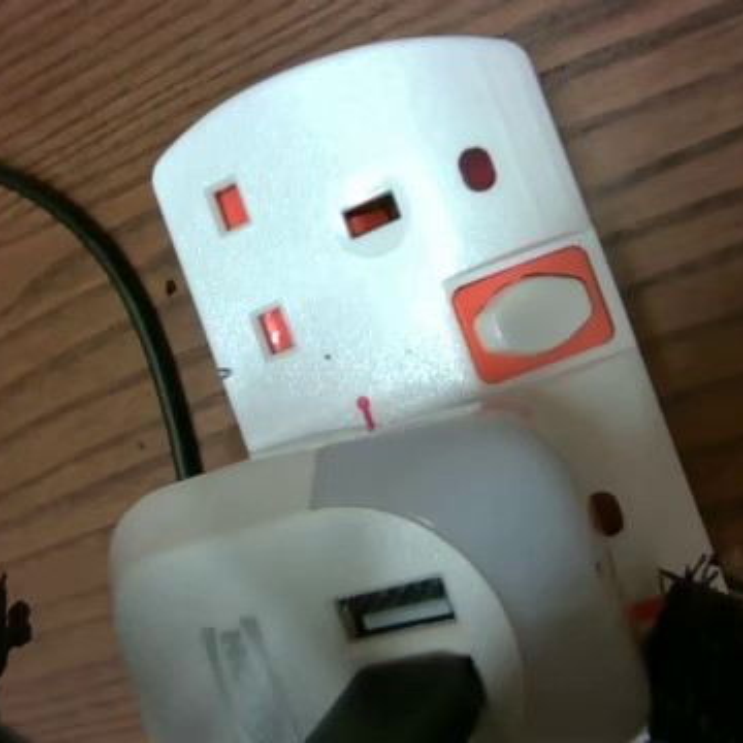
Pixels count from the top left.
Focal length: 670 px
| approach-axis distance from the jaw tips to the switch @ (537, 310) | 23 millimeters |
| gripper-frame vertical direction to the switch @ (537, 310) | up |
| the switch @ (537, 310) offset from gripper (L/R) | right by 31 millimeters |
